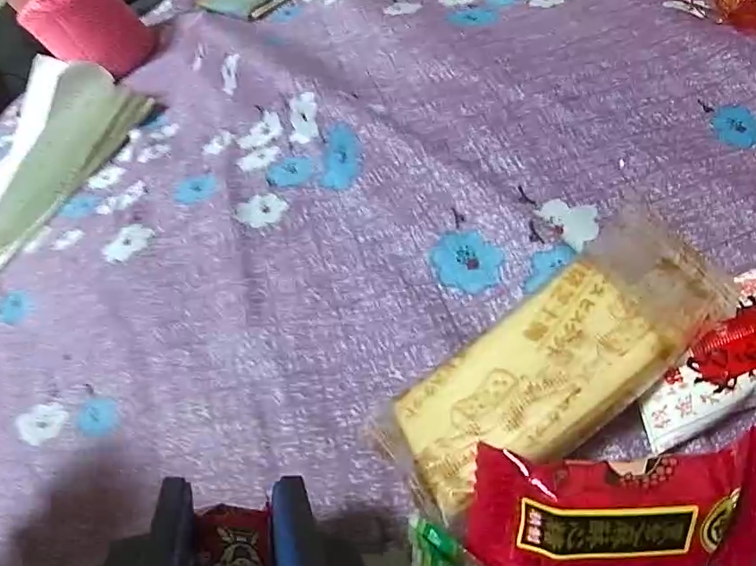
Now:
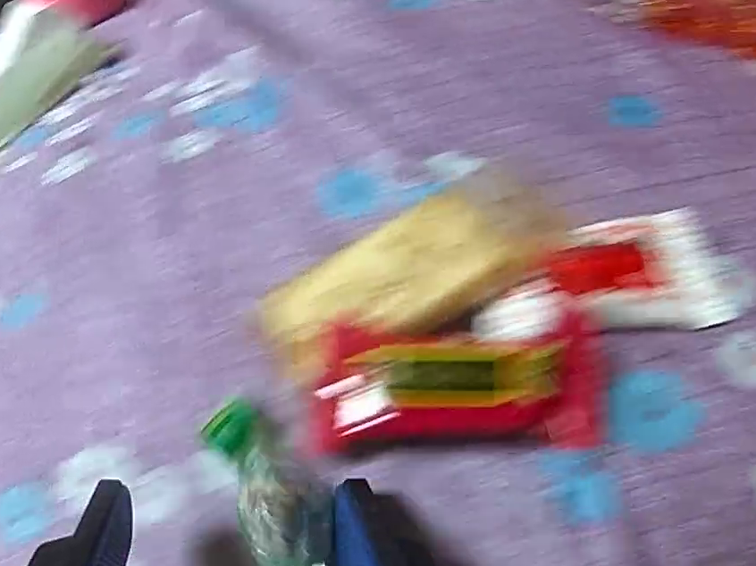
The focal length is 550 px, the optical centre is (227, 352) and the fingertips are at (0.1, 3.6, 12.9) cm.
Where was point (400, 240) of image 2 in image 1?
[548, 325]
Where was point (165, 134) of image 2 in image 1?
[233, 197]
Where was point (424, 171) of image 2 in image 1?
[542, 226]
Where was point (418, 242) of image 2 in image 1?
[569, 326]
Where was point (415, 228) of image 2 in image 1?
[561, 309]
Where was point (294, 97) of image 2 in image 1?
[372, 144]
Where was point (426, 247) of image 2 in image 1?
[580, 333]
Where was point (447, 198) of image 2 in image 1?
[589, 266]
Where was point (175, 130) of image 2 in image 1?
[243, 192]
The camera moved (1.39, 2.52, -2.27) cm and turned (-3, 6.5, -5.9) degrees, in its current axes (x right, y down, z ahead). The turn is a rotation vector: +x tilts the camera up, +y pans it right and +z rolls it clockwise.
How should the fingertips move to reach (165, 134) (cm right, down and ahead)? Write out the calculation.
In image 1: (233, 197)
Lens distortion: too large to triangulate
Estimated depth: about 24.3 cm
Right of the camera: about -2.9 cm
Down from the camera: about -10.3 cm
Offset = (right, down, depth) - fingertips = (-2.9, -10.3, 24.3) - (0.1, 3.6, 12.9) = (-3.0, -13.9, 11.4) cm
If I closed now, would that point be between the fingertips? no
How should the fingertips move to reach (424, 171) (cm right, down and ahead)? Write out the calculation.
In image 1: (542, 226)
Lens distortion: too large to triangulate
Estimated depth: about 16.0 cm
Right of the camera: about 6.3 cm
Down from the camera: about -5.7 cm
Offset = (right, down, depth) - fingertips = (6.3, -5.7, 16.0) - (0.1, 3.6, 12.9) = (6.2, -9.3, 3.1) cm
If I closed now, would that point be between the fingertips? no
